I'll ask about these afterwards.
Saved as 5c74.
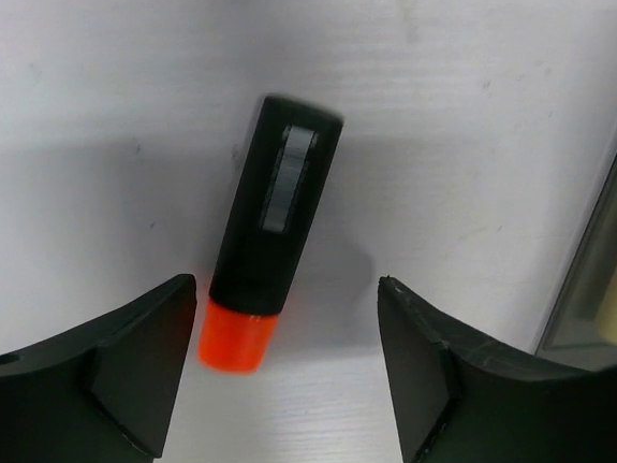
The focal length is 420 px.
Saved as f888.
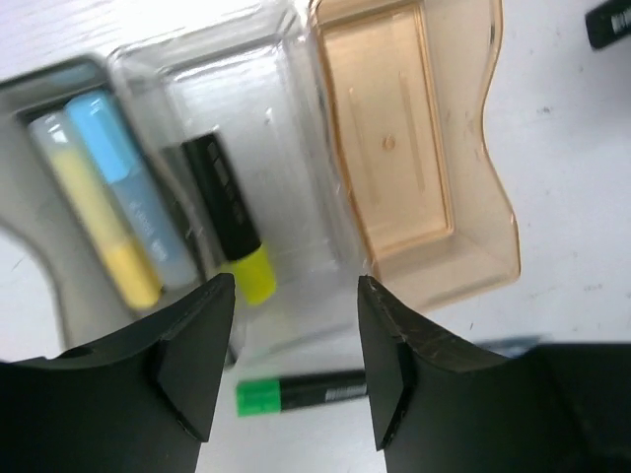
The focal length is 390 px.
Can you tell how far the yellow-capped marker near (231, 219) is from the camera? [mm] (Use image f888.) around 225 mm
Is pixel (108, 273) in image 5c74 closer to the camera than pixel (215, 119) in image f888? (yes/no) yes
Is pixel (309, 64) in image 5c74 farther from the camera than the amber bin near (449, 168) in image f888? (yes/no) no
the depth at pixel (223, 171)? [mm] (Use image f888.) around 217 mm
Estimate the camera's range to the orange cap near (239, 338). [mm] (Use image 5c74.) around 153 mm
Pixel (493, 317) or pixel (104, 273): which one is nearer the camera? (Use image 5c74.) pixel (104, 273)
